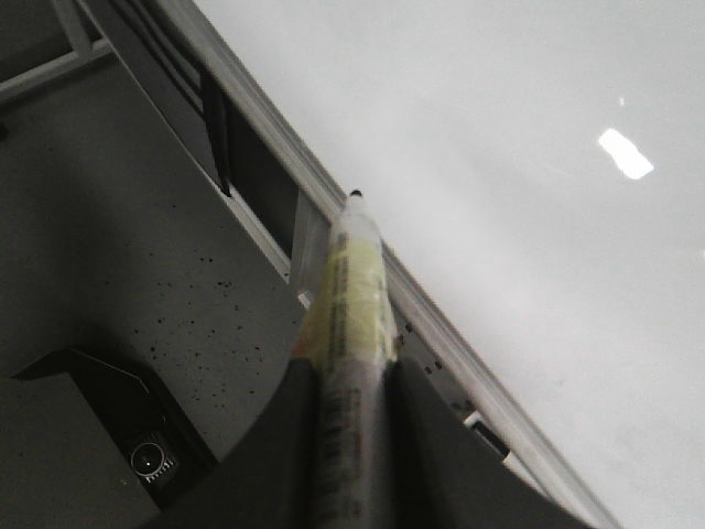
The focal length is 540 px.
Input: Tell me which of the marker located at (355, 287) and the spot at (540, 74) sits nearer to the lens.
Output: The marker located at (355, 287)
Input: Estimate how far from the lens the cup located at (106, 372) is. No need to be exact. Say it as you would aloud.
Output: Cup not visible
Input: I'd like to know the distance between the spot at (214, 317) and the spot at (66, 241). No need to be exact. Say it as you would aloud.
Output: Thirty-five centimetres
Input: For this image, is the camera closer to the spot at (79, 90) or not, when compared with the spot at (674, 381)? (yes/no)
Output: No
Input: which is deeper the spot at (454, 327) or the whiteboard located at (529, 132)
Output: The spot at (454, 327)
